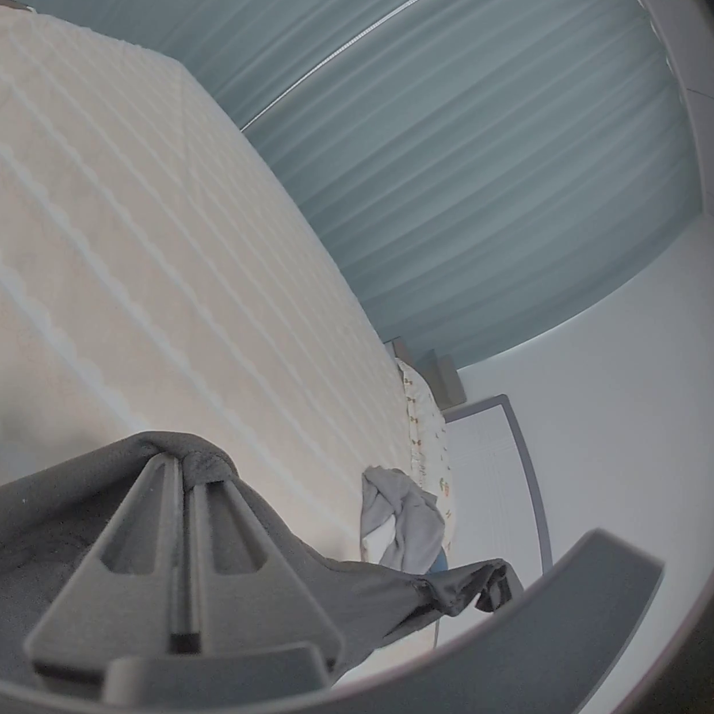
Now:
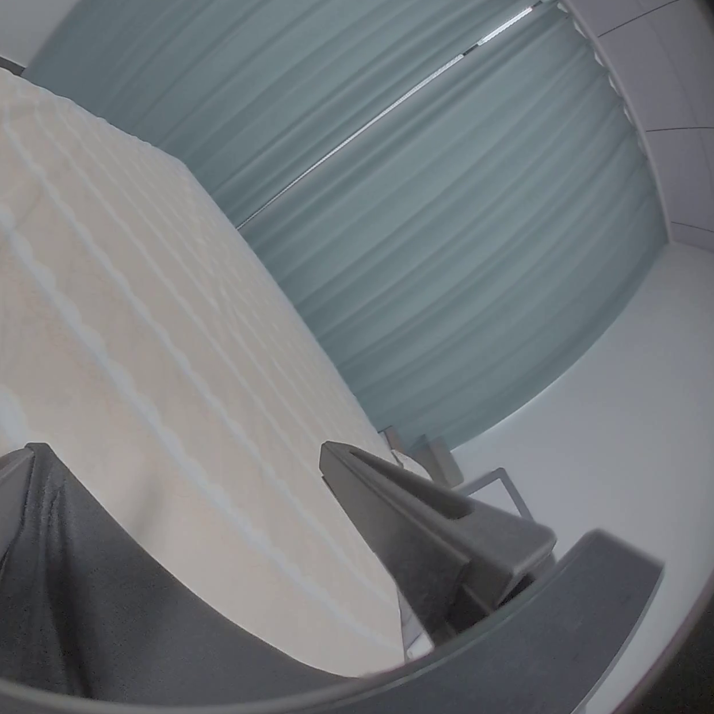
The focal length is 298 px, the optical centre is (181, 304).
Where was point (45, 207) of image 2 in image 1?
[11, 105]
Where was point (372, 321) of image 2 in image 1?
[383, 225]
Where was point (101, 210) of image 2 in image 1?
[65, 104]
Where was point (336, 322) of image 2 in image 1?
[342, 222]
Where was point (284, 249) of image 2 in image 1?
[295, 145]
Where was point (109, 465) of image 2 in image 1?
[36, 265]
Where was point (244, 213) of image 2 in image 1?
[254, 108]
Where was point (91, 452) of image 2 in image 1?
[23, 254]
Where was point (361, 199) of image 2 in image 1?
[373, 97]
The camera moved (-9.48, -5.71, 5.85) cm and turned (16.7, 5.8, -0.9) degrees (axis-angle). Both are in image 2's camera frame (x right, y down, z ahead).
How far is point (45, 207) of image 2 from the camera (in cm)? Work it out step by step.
Same point in image 1: (11, 105)
Lens distortion: too large to triangulate
Depth ≈ 23.6 cm
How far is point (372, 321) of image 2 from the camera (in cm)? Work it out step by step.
Same point in image 1: (383, 225)
Lens distortion: too large to triangulate
Depth ≈ 119.8 cm
